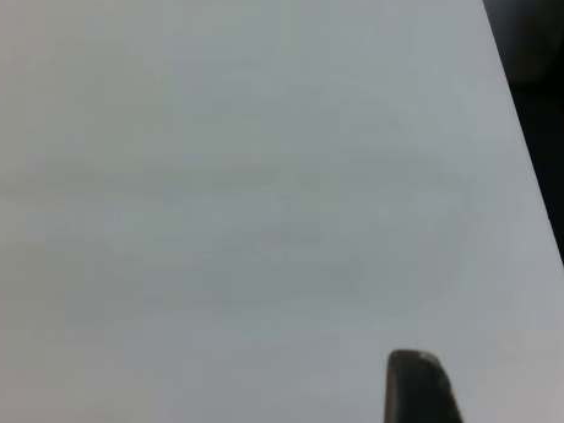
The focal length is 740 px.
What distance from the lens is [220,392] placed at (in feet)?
1.54

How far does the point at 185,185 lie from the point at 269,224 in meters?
0.07

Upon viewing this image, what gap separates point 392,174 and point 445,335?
0.13 metres

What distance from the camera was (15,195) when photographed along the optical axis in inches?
20.70

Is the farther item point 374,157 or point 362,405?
point 374,157

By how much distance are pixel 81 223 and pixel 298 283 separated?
0.516 ft

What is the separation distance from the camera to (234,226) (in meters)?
0.53

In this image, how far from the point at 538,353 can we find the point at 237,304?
0.20 meters

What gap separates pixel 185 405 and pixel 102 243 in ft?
0.42

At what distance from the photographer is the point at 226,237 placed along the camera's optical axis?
521mm

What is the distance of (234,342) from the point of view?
1.591 feet

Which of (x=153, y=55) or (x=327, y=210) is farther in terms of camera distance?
(x=153, y=55)

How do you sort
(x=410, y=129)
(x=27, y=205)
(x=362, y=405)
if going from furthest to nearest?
(x=410, y=129), (x=27, y=205), (x=362, y=405)

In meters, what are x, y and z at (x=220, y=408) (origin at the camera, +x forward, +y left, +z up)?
(0.464, 0.038, -0.122)

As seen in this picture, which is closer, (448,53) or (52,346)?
(52,346)

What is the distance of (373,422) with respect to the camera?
466 mm

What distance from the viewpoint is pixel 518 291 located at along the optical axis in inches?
20.36

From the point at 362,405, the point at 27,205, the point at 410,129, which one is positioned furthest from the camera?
the point at 410,129

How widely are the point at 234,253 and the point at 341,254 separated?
0.07 meters

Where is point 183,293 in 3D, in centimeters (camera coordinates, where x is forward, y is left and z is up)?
(49.9, 6.6, -5.5)

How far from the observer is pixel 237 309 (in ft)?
1.63

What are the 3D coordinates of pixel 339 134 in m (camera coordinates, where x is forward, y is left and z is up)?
(0.570, -0.043, 0.059)

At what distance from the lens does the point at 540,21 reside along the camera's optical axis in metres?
0.99
